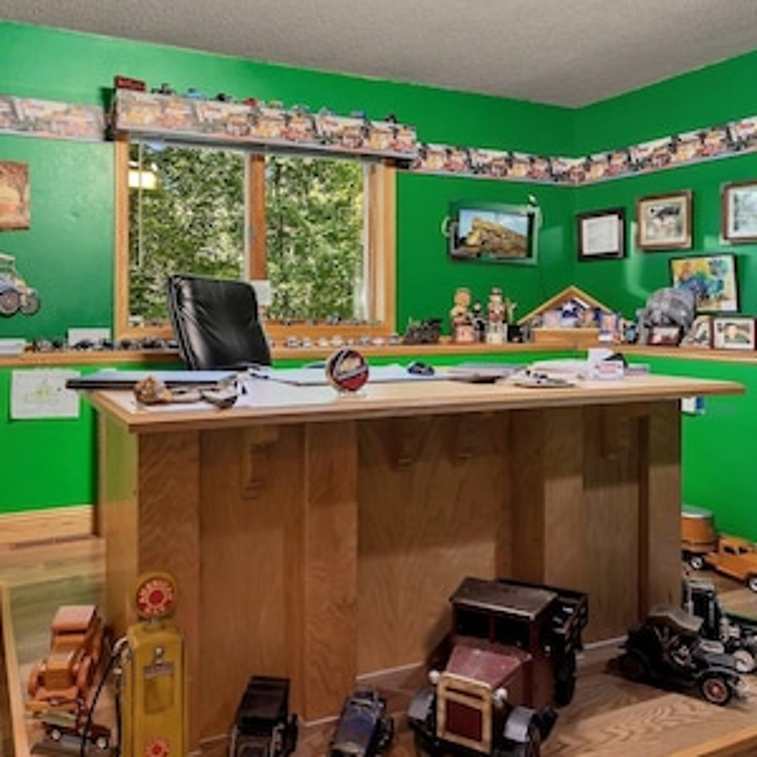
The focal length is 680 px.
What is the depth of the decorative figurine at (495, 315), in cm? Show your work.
Edges: (497, 286), (495, 344)
True size ≈ 37.0 cm
Size in the image = √((497 − 495)² + (344 − 286)²) = 58 px
Distance = focal length × true size ÷ size in the image = 680 × 37.0 ÷ 58 = 433.8 cm
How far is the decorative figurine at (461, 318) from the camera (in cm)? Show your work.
Edges: (459, 287), (464, 343)
True size ≈ 36.0 cm
Size in the image = √((464 − 459)² + (343 − 287)²) = 56 px
Distance = focal length × true size ÷ size in the image = 680 × 36.0 ÷ 56 = 437.1 cm
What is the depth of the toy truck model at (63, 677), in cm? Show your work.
Edges: (67, 604), (67, 747)
True size ≈ 34.5 cm
Size in the image = 747 − 604 = 143 px
Distance = focal length × true size ÷ size in the image = 680 × 34.5 ÷ 143 = 164.1 cm
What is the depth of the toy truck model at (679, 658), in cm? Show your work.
Edges: (622, 645), (741, 681)
True size ≈ 34.7 cm
Size in the image = √((741 − 622)² + (681 − 645)²) = 124 px
Distance = focal length × true size ÷ size in the image = 680 × 34.7 ÷ 124 = 190.3 cm
